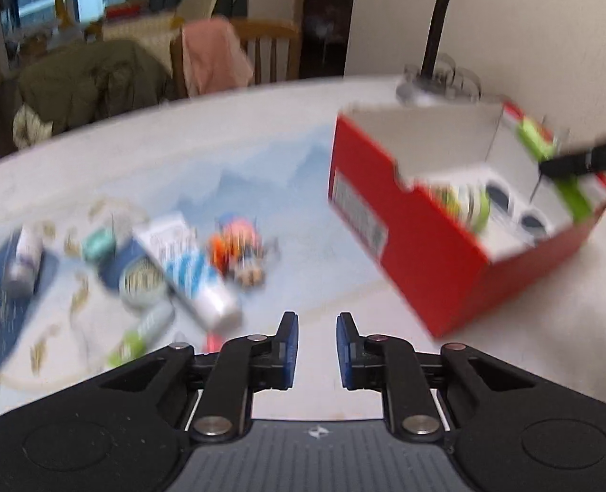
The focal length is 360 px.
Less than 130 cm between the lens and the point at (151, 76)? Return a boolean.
true
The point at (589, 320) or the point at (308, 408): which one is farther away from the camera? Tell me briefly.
The point at (589, 320) lies farther out.
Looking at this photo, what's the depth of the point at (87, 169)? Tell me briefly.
43.0 cm, roughly.
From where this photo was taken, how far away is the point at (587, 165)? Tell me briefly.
Estimated at 14.9 cm.
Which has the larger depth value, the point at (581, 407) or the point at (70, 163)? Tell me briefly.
The point at (70, 163).
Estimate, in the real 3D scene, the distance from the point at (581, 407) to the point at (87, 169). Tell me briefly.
About 54.4 cm, straight-line.
